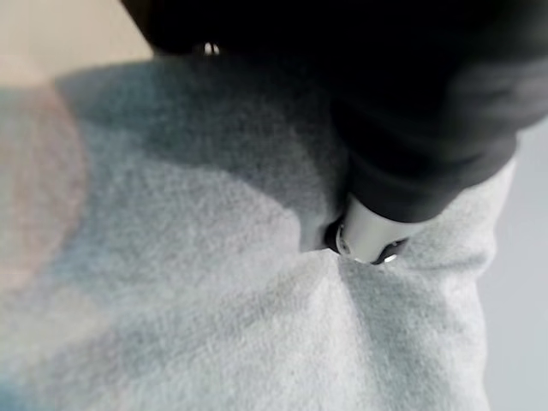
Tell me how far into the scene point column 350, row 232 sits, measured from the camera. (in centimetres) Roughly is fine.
Depth: 8 centimetres.

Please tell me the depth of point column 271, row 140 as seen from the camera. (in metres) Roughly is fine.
Around 0.07 metres.

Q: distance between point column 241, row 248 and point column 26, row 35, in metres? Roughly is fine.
0.11 metres or so.

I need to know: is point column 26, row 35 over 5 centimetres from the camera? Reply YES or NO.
YES

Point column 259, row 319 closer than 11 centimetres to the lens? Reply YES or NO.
YES

